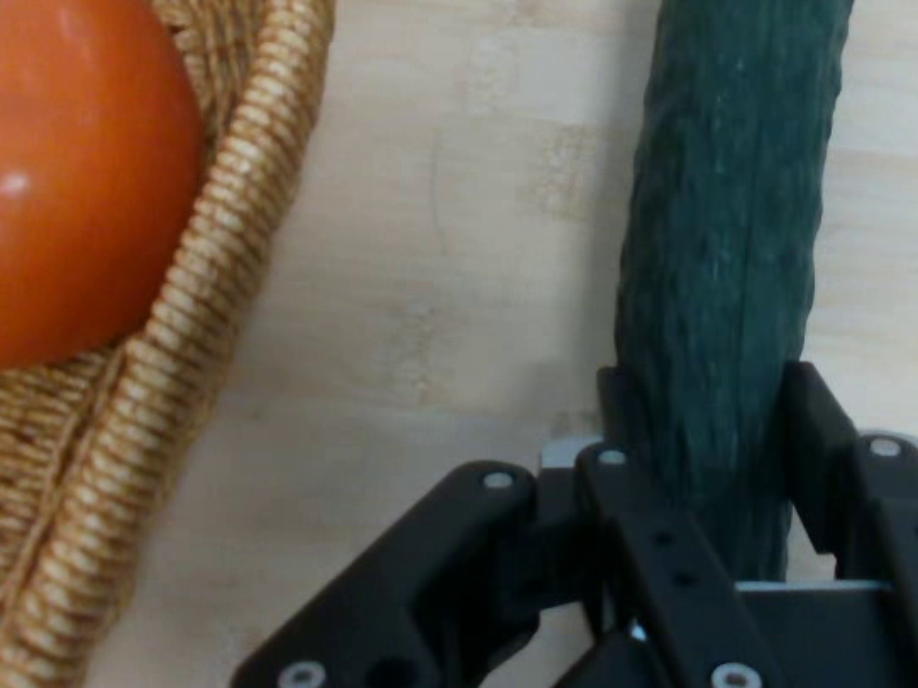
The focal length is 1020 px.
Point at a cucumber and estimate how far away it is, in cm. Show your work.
Pixel: (754, 16)
Edge pixels: (629, 219), (814, 242)
Size in pixels = sqrt((814 - 629)^2 + (242 - 219)^2) = 186 px
Physical size: about 3.4 cm
Distance = focal length * physical size / size in pixels = 1020 * 3.4 / 186 = 18.6 cm
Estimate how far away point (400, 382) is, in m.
0.216
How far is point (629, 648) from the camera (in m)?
0.106
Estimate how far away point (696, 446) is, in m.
0.177
